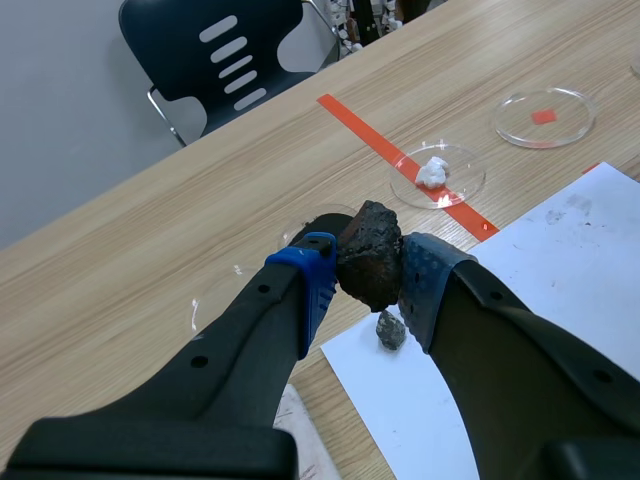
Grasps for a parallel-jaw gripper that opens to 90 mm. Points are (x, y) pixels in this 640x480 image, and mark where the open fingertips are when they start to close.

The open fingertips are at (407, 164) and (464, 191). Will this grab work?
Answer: Yes

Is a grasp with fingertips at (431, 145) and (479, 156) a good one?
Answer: No

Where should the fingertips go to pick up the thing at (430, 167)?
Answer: [[411, 170], [458, 184]]

